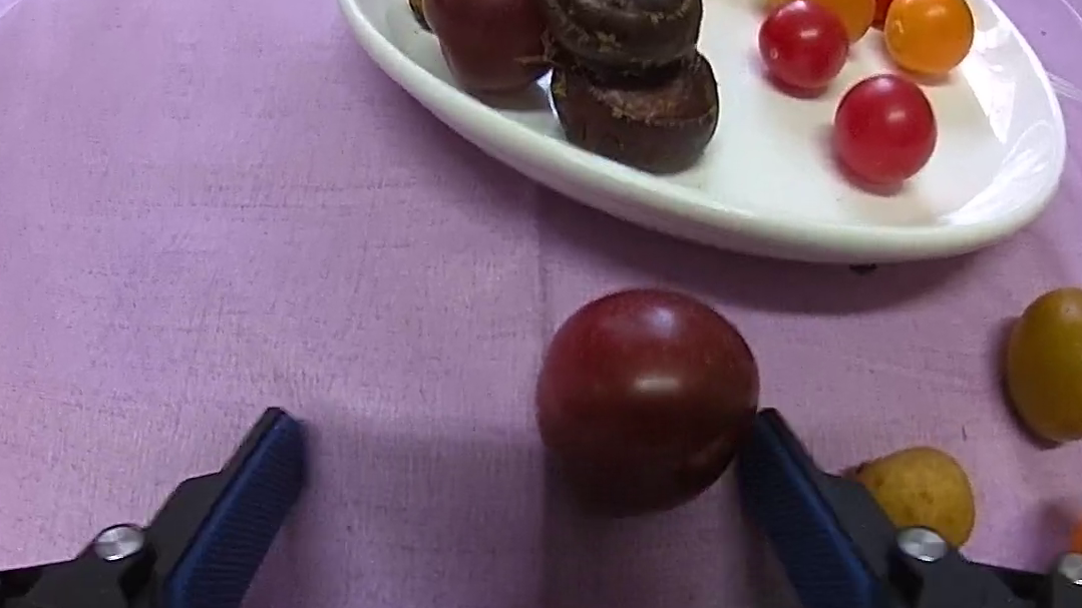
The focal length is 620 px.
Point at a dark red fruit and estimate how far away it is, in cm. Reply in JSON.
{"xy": [648, 381], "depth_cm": 9.1}
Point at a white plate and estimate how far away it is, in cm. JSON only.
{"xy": [765, 190], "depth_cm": 15.0}
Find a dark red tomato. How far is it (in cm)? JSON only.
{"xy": [881, 118], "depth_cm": 13.7}
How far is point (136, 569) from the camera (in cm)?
6.3
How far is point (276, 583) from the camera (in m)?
0.098
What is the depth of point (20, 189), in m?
0.151
